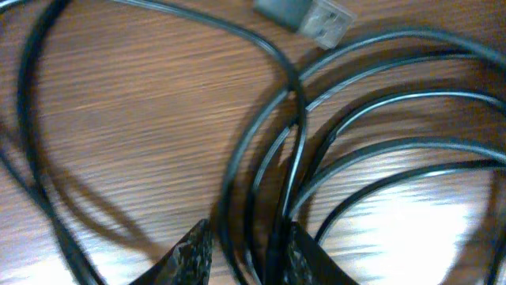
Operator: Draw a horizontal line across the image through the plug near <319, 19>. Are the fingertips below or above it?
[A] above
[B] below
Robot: B
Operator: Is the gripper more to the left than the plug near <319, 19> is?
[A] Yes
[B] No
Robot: A
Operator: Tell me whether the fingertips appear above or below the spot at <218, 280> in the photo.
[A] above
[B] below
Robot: A
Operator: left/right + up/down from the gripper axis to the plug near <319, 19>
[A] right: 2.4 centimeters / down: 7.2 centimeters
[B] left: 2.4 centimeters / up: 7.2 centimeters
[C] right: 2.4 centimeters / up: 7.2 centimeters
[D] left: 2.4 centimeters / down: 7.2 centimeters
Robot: C
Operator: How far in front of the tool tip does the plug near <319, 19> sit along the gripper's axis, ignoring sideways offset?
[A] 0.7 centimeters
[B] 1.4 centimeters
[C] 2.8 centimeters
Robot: C
